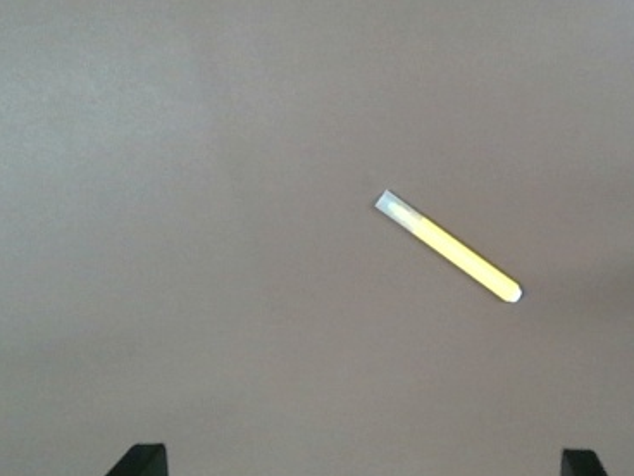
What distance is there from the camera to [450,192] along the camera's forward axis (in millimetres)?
500

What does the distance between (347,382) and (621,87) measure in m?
0.31

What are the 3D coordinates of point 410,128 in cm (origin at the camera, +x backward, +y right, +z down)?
(-49.5, 7.1, -8.2)

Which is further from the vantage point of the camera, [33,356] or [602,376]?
[33,356]

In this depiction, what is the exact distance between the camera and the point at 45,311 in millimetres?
564

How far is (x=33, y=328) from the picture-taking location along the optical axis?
56.8cm

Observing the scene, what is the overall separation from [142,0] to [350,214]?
218 millimetres

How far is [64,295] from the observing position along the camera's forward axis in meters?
0.56

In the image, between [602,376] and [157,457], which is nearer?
[157,457]

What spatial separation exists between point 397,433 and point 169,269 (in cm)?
22.5

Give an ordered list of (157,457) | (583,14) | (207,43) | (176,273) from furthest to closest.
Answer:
(176,273), (207,43), (583,14), (157,457)

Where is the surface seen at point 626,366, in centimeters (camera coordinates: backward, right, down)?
(-50.9, 24.8, 10.4)

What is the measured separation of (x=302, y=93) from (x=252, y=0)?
75mm

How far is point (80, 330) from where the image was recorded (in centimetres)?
56.3

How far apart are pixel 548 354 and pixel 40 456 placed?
426mm

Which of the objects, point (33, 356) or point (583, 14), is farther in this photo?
point (33, 356)

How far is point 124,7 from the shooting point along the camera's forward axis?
50.6 centimetres

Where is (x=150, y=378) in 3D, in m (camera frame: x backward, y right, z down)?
(-0.564, -0.132, 0.113)

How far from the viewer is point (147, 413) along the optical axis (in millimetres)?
571

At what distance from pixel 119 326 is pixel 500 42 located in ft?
1.21

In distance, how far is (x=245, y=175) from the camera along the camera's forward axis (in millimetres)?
519

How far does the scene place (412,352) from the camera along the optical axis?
530mm

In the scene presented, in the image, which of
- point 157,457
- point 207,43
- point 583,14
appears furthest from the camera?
point 207,43
